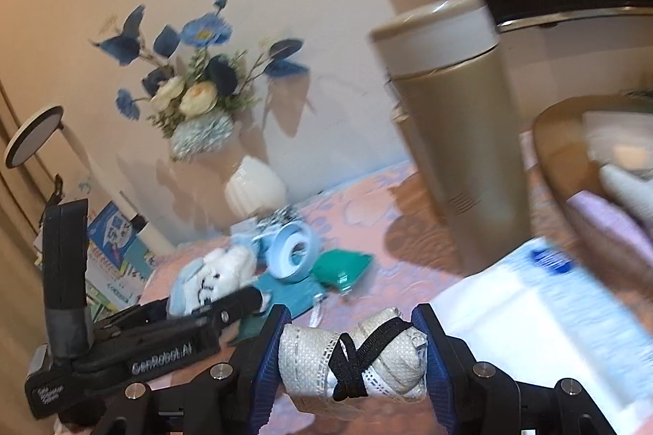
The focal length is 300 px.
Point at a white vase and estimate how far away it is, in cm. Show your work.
Position in the image: (254, 191)
Edge pixels: (231, 210), (275, 172)
Size in the image = sqrt((275 - 231)**2 + (210 - 172)**2) = 58 px
True size ~ 8.8 cm
Distance from the camera = focal length * true size / size in the image = 300 * 8.8 / 58 = 45.5 cm
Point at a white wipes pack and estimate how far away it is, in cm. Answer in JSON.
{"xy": [542, 319], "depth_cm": 12.5}
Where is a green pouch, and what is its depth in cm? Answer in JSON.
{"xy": [343, 267], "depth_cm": 27.8}
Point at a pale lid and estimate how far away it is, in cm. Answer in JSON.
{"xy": [440, 39], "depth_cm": 11.6}
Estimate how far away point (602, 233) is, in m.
0.140
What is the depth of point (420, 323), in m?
0.106
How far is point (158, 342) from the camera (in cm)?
11.8
